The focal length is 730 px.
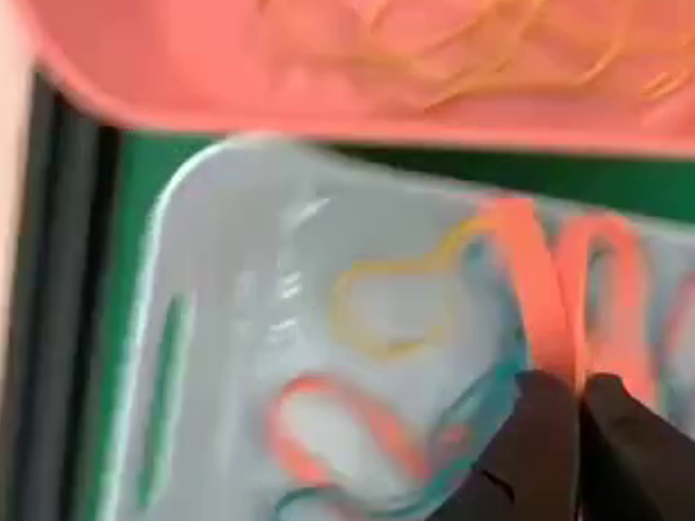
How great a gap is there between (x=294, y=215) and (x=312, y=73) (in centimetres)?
4.6

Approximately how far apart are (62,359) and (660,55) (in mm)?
215

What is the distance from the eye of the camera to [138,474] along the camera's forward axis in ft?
0.780

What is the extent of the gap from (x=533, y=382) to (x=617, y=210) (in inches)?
6.50

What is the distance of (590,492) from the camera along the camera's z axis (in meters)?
0.082

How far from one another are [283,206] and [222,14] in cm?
6.2

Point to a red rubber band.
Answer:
[569,280]

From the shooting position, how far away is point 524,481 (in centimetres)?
6.7

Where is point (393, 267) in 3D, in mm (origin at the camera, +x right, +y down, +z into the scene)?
(16, 2, 239)

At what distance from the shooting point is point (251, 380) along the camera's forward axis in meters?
0.247

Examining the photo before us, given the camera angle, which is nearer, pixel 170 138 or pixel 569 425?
pixel 569 425

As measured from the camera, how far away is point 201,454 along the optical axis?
246 mm

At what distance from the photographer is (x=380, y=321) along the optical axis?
243mm

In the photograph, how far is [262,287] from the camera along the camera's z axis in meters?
0.243

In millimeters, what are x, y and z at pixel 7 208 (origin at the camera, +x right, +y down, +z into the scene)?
(-97, -15, 239)

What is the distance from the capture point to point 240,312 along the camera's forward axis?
9.64 inches

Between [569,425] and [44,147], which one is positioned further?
[44,147]
